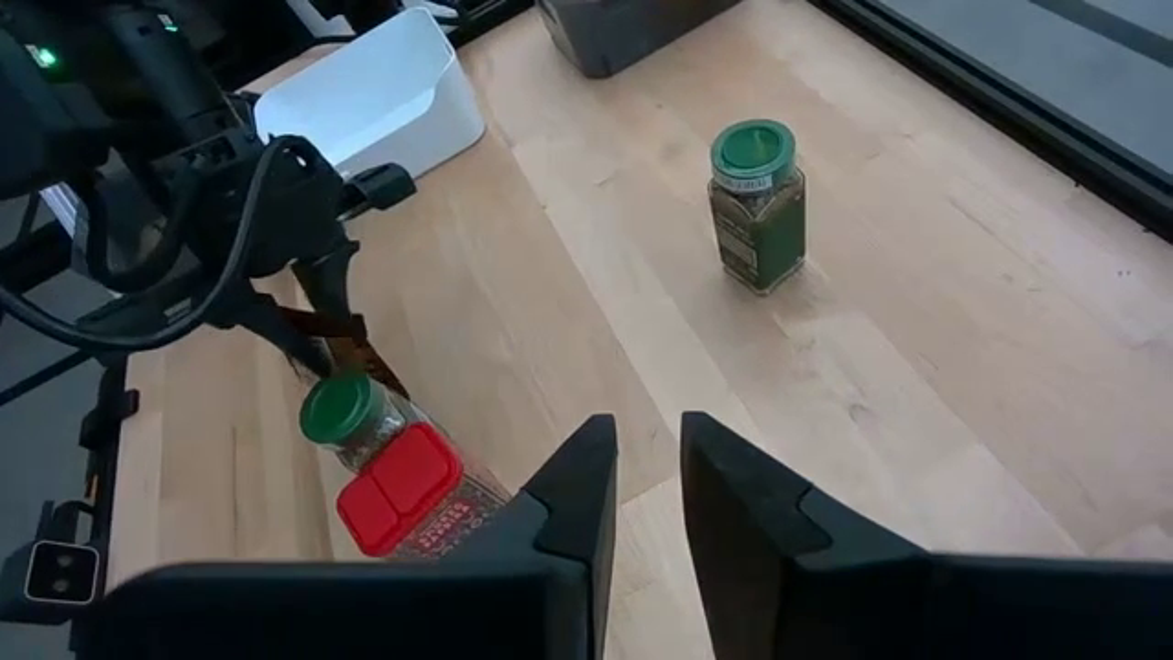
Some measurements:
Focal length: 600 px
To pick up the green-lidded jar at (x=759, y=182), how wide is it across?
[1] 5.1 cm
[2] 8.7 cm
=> [1]
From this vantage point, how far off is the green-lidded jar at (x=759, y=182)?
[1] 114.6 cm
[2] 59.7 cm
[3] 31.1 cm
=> [3]
